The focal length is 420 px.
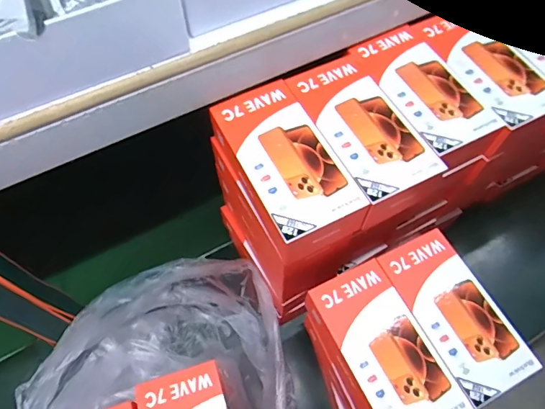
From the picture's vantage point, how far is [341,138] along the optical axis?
0.440 meters

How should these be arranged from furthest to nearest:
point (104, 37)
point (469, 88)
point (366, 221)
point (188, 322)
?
point (188, 322)
point (469, 88)
point (366, 221)
point (104, 37)

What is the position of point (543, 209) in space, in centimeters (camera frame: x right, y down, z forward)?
(54.7, 1.1, 84.9)

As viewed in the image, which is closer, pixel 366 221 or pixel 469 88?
pixel 366 221

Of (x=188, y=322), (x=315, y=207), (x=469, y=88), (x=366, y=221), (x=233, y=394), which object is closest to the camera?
(x=315, y=207)

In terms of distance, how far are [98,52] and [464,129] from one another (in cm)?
36.5

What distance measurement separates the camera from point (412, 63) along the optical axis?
19.49 inches

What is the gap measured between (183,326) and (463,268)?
0.415 m

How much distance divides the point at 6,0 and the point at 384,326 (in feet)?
1.671

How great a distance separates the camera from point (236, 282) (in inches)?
24.70

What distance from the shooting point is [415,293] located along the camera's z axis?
0.480 m

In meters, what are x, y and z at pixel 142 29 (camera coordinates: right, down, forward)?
(-0.108, -0.146, 0.349)

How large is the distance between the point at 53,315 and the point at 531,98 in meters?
0.628

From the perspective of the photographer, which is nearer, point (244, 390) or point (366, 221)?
point (366, 221)

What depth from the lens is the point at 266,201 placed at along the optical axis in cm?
40.3

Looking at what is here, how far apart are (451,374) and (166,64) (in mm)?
421

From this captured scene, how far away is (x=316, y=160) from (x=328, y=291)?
0.154 m

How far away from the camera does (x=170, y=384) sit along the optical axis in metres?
0.466

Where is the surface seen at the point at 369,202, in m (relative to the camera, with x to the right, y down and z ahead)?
(0.093, -0.002, 0.402)

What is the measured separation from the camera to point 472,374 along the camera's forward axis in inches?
17.28

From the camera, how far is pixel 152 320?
2.095 feet

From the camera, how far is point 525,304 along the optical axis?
0.717 m
